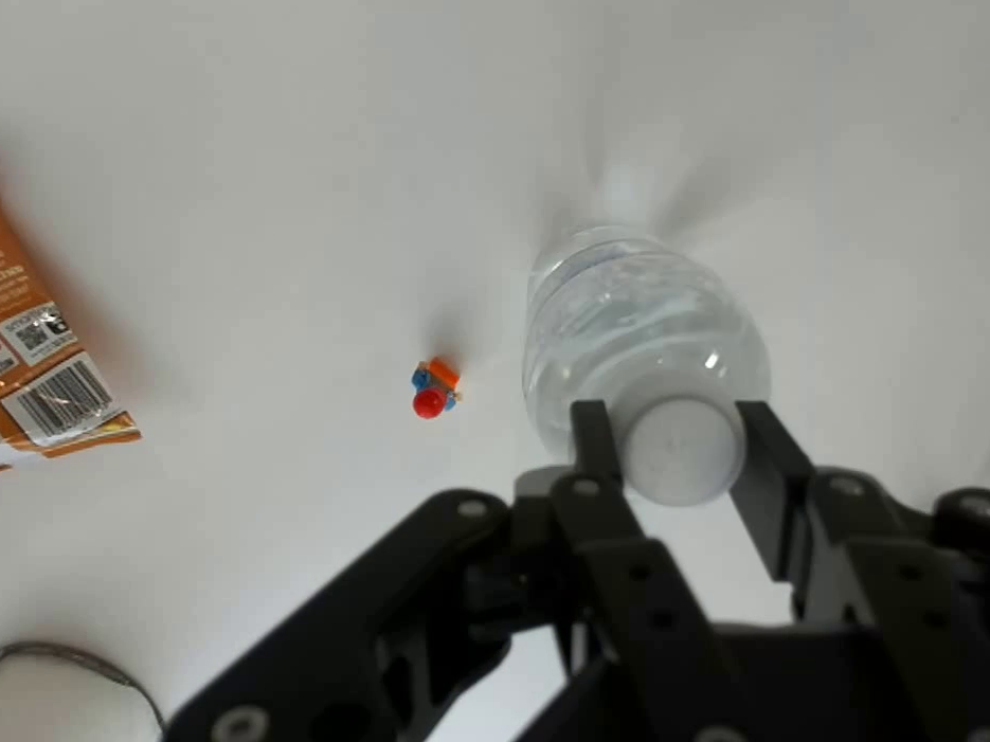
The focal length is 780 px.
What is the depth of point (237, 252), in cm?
34.6
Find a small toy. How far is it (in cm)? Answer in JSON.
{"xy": [435, 378], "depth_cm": 34.0}
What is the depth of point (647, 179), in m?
0.33
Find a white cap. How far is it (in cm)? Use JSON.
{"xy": [680, 441], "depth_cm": 16.5}
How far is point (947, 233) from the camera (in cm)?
33.2
